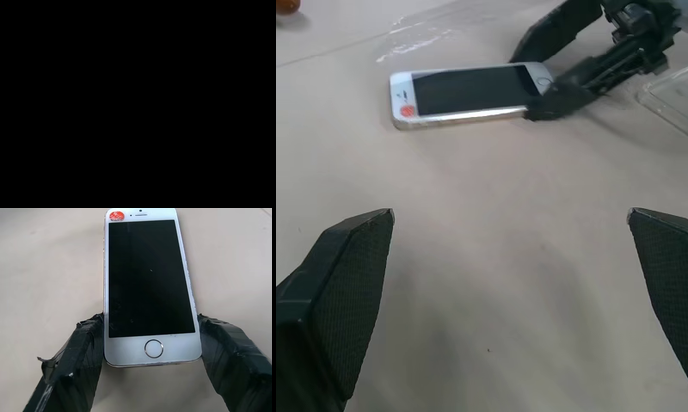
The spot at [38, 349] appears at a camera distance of 10.6 cm.
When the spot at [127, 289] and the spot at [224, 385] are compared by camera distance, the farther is the spot at [127, 289].
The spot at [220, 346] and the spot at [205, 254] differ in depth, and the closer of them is the spot at [220, 346].
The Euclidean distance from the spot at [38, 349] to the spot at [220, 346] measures 10.4 cm.
